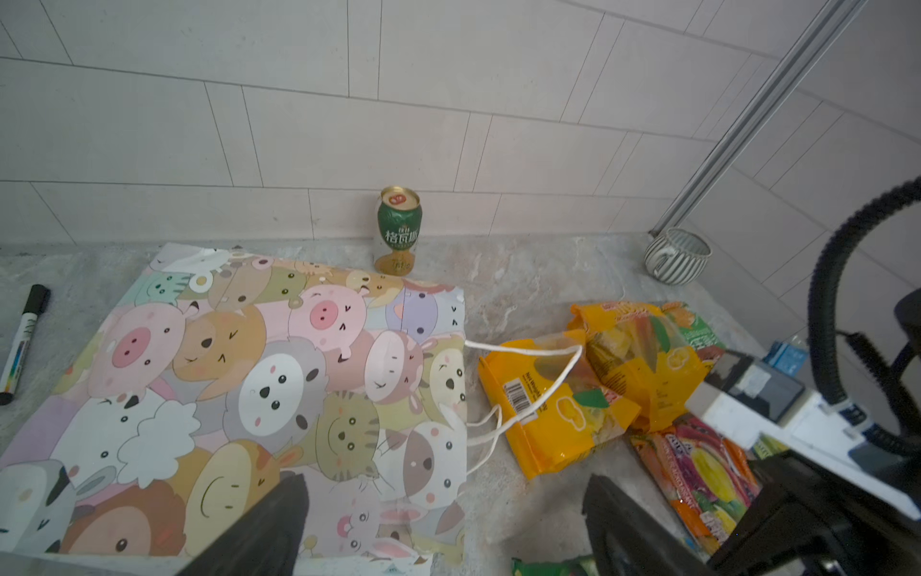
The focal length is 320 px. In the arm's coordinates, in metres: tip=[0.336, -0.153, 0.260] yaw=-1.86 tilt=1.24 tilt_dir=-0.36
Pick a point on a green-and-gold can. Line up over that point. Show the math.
Green-and-gold can: pixel (399, 229)
Spot straight below the gripper: (397, 567)
Offset right in the picture ≈ -0.029 m
Offset up in the picture ≈ 0.342 m
Picture right, in the arm's axes = (cos(yaw), sin(yaw)) = (cos(-1.86), sin(-1.86)) = (-0.285, -0.958)
Picture up, in the arm's axes = (-sin(yaw), cos(yaw)) = (0.958, -0.285)
Move = offset right × picture right + offset up × picture up = -0.029 × (-0.285, -0.958) + 0.342 × (0.958, -0.285) = (0.336, -0.070) m
New position = tip + move = (0.336, -0.153) + (0.336, -0.070) = (0.672, -0.223) m
Distance to move = √(0.336² + (-0.070)²) = 0.343 m
Already lined up (within 0.02 m)? 0.343 ≥ 0.02, so no
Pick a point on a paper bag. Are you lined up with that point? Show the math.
Paper bag: pixel (249, 373)
Spot straight below the gripper: (397, 567)
Offset right in the picture ≈ -0.114 m
Offset up in the picture ≈ 0.095 m
Picture right, in the arm's axes = (cos(yaw), sin(yaw)) = (cos(-1.86), sin(-1.86)) = (-0.285, -0.958)
Picture up, in the arm's axes = (-sin(yaw), cos(yaw)) = (0.958, -0.285)
Move = offset right × picture right + offset up × picture up = -0.114 × (-0.285, -0.958) + 0.095 × (0.958, -0.285) = (0.123, 0.082) m
New position = tip + move = (0.336, -0.153) + (0.123, 0.082) = (0.459, -0.071) m
Distance to move = √(0.123² + 0.082²) = 0.148 m
Lined up (within 0.02 m)? 0.148 ≥ 0.02, so no
